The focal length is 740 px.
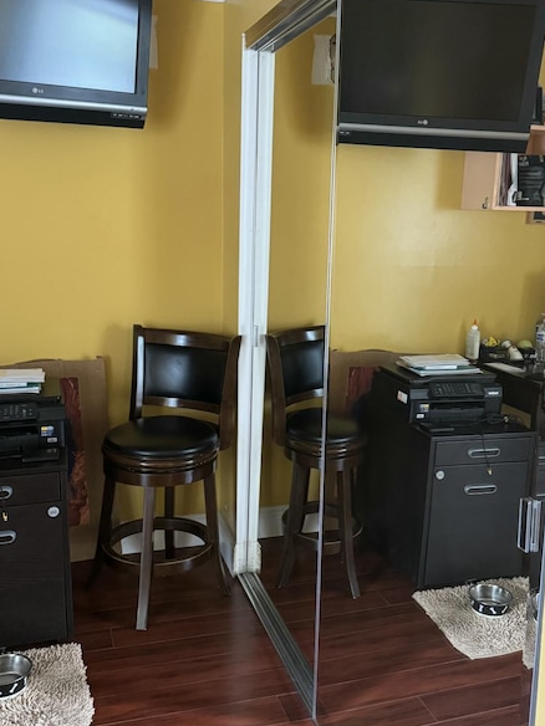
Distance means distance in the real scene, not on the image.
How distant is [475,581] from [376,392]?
1.96ft

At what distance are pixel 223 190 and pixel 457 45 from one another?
71.2 inches

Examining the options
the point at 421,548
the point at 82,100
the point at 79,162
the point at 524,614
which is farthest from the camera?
the point at 79,162

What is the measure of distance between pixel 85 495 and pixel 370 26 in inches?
86.2

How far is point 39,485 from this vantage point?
2471 millimetres

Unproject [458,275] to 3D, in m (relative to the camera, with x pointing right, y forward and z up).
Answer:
(0.36, 1.41, 0.17)

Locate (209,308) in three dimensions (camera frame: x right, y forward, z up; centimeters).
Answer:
(-27, 320, 24)

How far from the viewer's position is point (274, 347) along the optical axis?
268cm

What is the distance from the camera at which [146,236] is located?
121 inches

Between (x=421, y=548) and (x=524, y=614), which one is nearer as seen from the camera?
(x=524, y=614)

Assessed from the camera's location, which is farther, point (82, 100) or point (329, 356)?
point (82, 100)

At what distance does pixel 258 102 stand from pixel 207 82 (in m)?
0.41

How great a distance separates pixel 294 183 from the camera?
2435 mm

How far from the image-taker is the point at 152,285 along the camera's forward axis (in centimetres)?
312

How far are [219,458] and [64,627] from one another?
3.08 ft

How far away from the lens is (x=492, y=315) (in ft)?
4.23

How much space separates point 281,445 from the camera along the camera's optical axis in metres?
2.66

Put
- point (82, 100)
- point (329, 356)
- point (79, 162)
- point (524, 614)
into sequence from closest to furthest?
1. point (524, 614)
2. point (329, 356)
3. point (82, 100)
4. point (79, 162)

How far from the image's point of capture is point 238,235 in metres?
2.87

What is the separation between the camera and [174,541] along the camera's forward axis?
3.27m

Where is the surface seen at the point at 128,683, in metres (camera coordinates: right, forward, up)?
(-0.46, 2.41, -1.02)

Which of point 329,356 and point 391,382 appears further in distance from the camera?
point 329,356

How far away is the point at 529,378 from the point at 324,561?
1223mm
